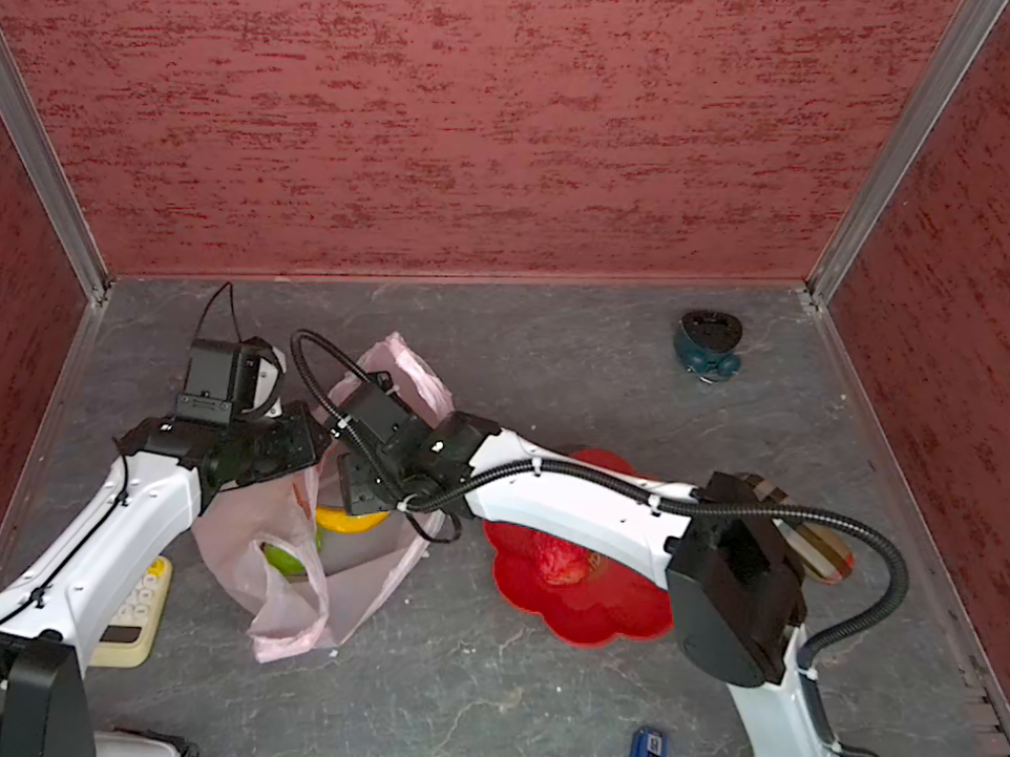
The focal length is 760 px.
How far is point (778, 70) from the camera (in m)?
0.985
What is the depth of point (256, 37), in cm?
94.5
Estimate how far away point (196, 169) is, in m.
1.102
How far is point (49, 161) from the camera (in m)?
1.079
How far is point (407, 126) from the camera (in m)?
1.038
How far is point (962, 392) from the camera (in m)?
0.958
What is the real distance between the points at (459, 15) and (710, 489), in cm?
65.8
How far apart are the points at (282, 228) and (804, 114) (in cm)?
76.6
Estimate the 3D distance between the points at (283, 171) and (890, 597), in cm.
90.1
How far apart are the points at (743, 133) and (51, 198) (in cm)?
99.4
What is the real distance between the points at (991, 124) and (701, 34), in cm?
36.1
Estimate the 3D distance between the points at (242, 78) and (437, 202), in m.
0.327
